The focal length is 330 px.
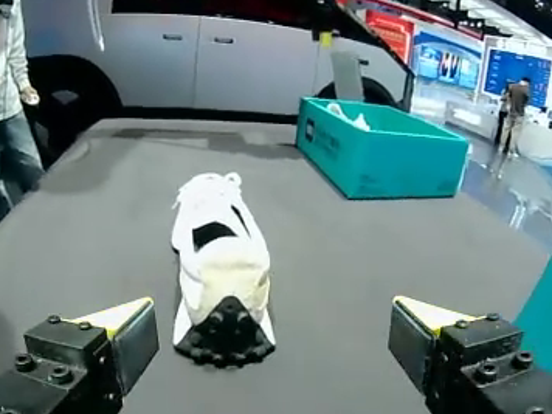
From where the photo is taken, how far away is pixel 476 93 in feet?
19.237

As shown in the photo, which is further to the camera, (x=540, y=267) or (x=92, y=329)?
(x=540, y=267)

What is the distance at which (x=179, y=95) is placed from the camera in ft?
8.218

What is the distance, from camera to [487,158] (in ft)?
14.816

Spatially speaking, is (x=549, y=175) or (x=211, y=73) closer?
(x=211, y=73)

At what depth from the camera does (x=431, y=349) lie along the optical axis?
2.96 inches

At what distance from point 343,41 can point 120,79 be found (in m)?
1.962

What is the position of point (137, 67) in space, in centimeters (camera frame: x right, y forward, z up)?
(-111.8, 230.1, 110.7)

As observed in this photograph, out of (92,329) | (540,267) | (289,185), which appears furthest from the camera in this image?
(289,185)

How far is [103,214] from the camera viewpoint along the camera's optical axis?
1.536 feet

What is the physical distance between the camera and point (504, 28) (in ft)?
17.198

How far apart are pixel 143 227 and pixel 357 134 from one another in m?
0.405

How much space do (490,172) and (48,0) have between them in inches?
215.57

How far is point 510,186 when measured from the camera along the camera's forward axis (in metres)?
3.477

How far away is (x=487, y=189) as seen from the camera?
328.9cm

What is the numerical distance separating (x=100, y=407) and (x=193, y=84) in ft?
8.905

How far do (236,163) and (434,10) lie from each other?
733.1 cm

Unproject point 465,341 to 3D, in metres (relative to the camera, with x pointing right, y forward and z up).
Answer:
(0.043, 0.062, -0.032)

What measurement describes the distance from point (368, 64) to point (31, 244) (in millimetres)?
3028

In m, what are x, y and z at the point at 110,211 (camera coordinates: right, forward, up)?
(-0.265, 0.481, -0.010)

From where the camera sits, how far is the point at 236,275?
23.7 cm

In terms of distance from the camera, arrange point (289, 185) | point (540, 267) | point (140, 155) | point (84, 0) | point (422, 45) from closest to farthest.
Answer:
point (540, 267)
point (289, 185)
point (140, 155)
point (84, 0)
point (422, 45)

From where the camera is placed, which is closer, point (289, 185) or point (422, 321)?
point (422, 321)
